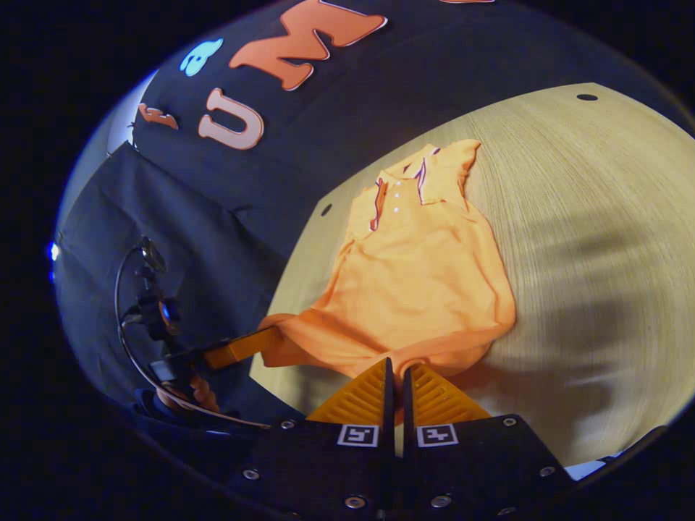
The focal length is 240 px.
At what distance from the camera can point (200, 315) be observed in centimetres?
93.7

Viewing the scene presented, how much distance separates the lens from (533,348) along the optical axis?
0.119 meters

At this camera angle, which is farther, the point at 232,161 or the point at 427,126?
the point at 232,161

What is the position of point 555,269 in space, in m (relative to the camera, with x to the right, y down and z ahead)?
(0.168, 0.007, 0.134)

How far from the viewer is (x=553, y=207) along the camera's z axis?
0.158 metres

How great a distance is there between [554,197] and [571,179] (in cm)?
3.9

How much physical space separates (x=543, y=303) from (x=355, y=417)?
0.164m

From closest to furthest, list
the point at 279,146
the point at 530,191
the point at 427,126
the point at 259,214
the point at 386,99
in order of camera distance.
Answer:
the point at 530,191 < the point at 386,99 < the point at 427,126 < the point at 279,146 < the point at 259,214

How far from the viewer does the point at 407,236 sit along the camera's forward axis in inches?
12.11

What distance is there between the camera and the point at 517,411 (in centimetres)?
9.8

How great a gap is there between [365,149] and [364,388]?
2.311ft

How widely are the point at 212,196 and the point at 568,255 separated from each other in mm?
1118

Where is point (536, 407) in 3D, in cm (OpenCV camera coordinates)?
(12.4, 11.9, 9.0)

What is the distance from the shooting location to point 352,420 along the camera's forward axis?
78mm

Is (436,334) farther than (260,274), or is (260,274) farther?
(260,274)

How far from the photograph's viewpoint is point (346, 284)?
35.8cm

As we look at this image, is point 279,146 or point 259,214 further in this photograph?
point 259,214

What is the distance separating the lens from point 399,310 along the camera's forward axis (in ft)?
0.807

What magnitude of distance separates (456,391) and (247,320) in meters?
1.256

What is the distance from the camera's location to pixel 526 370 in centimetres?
11.4

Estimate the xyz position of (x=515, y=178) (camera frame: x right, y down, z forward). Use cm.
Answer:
(20.1, -12.1, 21.7)

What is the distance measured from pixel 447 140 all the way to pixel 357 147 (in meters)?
0.300

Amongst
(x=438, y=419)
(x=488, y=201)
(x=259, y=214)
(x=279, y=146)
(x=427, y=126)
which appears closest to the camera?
(x=438, y=419)
